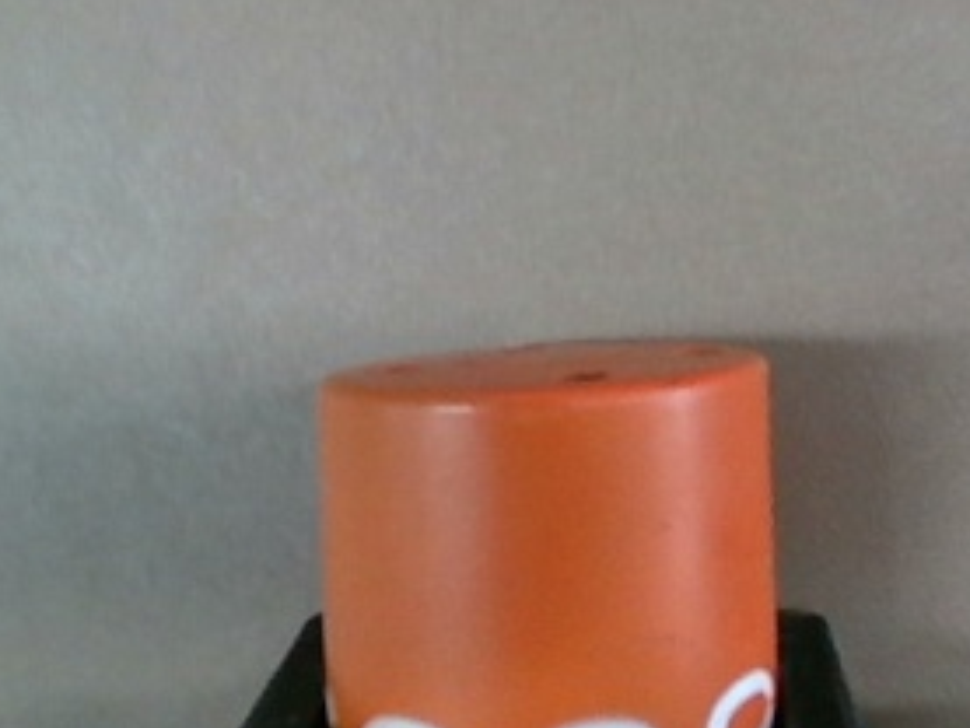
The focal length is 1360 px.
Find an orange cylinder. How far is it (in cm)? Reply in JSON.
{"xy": [548, 512], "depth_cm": 11.6}
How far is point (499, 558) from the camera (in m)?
0.12
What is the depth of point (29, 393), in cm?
17.1
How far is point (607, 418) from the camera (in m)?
0.12
